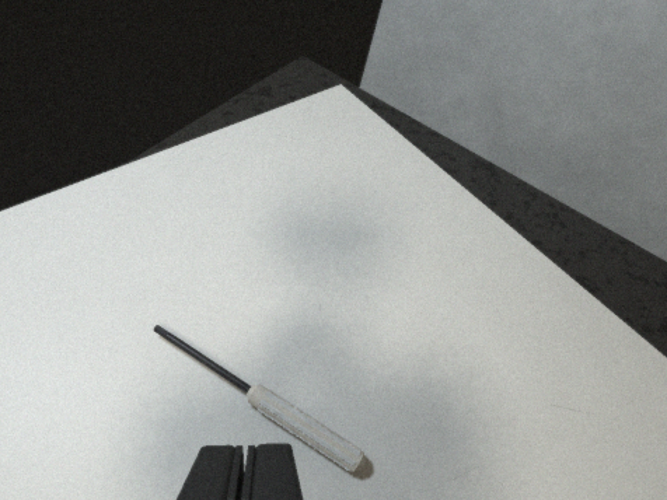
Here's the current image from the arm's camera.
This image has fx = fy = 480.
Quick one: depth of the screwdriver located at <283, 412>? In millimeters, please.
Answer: About 270 millimetres.
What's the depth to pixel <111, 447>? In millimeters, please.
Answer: Pixel <111, 447> sits about 251 millimetres away.
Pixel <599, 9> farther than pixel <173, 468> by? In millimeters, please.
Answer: Looks like 268 millimetres.
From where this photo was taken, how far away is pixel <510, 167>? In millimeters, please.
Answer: Looks like 676 millimetres.
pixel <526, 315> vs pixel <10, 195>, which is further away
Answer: Pixel <10, 195> is farther.
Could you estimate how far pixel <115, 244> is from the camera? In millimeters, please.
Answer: About 332 millimetres from the camera.
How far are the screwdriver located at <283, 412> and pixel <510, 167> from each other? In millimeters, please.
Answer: I get 528 millimetres.
